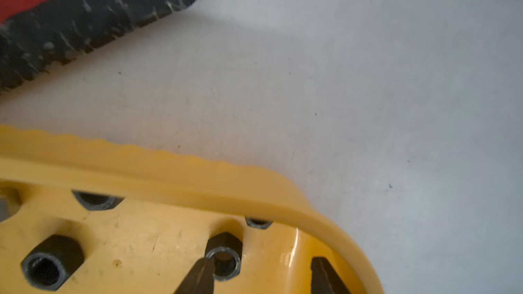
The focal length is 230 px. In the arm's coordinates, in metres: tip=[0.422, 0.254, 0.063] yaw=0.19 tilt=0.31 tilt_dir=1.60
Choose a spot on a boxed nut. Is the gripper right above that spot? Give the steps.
Boxed nut: at (225, 259)
Going straight down, the gripper lands at: (261, 225)
Offset right in the picture ~ -0.021 m
Offset up in the picture ~ -0.019 m
Picture right, in the arm's axes = (cos(yaw), sin(yaw)) = (cos(0.19), sin(0.19)) = (0.982, 0.189)
Picture up, in the arm's axes = (-sin(yaw), cos(yaw)) = (-0.189, 0.982)
Move = offset right * picture right + offset up * picture up = -0.021 * (0.982, 0.189) + (-0.019) * (-0.189, 0.982) = (-0.017, -0.023) m
Goal = tip + move = (0.422, 0.254) + (-0.017, -0.023) = (0.405, 0.231) m
Length of the move = sqrt((-0.017)**2 + (-0.023)**2) = 0.029 m
Lined up (within 0.02 m)? 0.029 >= 0.02, so no
